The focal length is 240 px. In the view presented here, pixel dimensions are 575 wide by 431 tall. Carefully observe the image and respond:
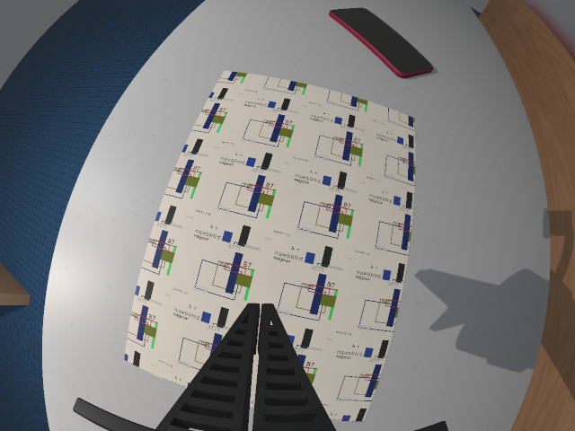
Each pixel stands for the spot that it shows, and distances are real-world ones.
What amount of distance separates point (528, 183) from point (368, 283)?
0.970 feet

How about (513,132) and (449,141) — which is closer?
(449,141)

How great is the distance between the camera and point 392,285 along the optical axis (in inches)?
6.85

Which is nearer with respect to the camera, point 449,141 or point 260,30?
point 449,141

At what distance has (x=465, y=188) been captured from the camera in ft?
0.660

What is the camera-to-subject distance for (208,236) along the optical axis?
0.176 metres

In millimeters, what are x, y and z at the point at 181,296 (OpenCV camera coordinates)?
(-80, 62, 164)

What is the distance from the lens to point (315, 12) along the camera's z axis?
262 mm

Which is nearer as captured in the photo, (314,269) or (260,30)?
(314,269)

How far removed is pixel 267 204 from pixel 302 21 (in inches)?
10.43

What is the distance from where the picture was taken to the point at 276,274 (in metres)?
0.172

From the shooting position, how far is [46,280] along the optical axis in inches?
32.62

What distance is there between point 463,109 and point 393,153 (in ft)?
0.505

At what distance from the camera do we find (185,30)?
241 mm

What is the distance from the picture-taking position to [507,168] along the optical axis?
0.215 metres

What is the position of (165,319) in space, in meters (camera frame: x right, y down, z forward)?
(-0.095, 0.081, 0.158)

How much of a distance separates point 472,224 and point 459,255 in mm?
38
